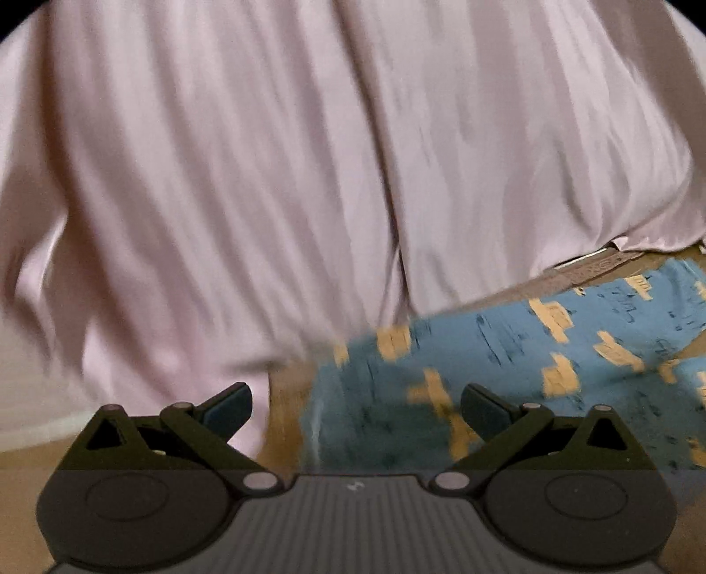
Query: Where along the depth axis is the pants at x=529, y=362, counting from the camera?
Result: 30.8 centimetres
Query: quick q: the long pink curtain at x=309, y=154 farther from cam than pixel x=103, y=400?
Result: yes
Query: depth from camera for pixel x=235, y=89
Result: 26.5 centimetres
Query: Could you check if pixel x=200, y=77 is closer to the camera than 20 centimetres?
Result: no
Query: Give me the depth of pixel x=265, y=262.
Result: 36.1 centimetres
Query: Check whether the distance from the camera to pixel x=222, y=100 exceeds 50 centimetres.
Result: no
